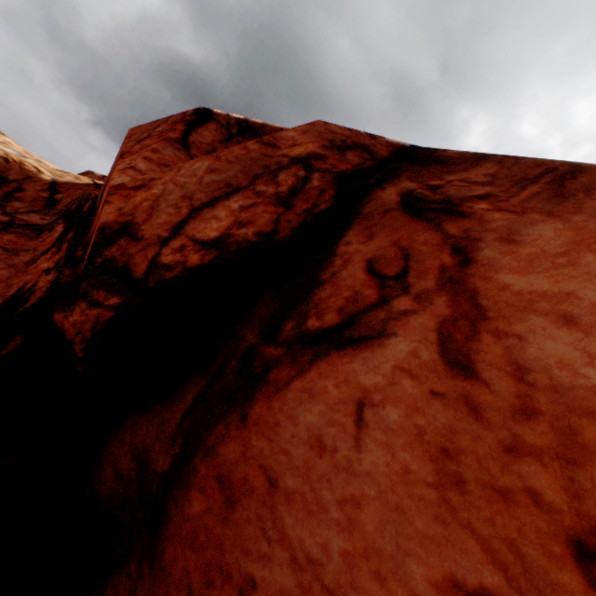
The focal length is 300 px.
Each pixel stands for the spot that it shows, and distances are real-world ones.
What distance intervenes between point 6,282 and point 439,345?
768 centimetres

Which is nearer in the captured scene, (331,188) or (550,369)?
(550,369)

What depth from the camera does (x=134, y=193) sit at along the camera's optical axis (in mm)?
5090

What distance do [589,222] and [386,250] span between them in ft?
7.03

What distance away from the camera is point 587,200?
11.3ft

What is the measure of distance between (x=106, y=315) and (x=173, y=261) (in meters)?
1.56

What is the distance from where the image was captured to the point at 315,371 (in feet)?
12.5

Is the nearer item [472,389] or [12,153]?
[472,389]

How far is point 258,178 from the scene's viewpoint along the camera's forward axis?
4.86m

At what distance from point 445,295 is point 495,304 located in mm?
491

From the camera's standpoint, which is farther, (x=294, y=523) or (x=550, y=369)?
(x=294, y=523)

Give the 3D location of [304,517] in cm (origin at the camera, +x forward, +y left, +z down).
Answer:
(306, -6, 225)

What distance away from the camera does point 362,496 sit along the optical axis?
2881 mm

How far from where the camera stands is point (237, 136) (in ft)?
20.8

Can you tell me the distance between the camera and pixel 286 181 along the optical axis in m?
4.54

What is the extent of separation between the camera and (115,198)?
5102 millimetres

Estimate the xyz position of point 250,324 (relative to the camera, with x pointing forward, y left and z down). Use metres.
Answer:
(4.84, 0.78, 0.43)

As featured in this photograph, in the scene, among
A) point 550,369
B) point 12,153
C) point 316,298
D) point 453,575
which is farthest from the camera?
point 12,153

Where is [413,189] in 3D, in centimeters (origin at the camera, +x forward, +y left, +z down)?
(428, -165, -156)

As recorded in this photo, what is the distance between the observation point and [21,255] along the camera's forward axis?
6.31 meters

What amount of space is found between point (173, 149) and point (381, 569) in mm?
6882

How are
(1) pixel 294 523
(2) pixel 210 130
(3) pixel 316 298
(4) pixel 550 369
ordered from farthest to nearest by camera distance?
(2) pixel 210 130 → (3) pixel 316 298 → (1) pixel 294 523 → (4) pixel 550 369

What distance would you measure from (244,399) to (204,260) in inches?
82.8
